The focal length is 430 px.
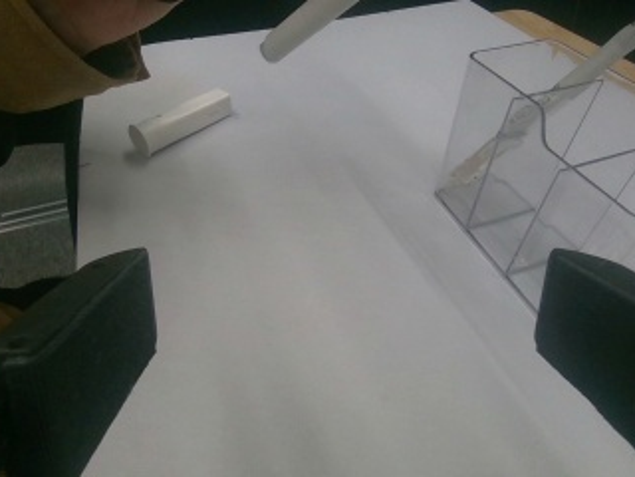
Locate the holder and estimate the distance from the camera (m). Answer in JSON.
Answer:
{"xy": [576, 189], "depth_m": 0.199}

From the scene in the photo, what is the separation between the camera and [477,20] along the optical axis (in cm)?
54.9

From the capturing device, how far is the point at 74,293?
0.221 ft

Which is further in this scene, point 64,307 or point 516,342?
point 516,342

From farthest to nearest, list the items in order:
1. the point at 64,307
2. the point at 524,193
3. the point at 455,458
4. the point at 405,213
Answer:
1. the point at 405,213
2. the point at 524,193
3. the point at 455,458
4. the point at 64,307

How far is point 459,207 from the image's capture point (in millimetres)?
293

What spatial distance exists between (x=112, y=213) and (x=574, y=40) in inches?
22.69

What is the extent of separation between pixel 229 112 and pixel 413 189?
0.177 metres

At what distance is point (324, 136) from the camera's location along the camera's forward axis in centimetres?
36.5

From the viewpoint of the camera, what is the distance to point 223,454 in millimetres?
190

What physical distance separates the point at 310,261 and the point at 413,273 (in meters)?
0.063

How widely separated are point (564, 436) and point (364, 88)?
33.2cm

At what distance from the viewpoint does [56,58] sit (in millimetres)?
253

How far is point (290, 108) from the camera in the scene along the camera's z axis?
0.393 metres

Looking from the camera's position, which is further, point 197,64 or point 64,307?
point 197,64

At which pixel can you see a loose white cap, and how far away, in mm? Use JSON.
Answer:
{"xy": [179, 120], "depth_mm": 343}

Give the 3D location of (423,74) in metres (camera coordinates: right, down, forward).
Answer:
(0.108, -0.168, 0.446)

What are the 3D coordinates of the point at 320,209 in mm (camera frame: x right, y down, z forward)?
(2, -20, 302)

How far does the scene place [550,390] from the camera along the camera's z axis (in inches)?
8.54
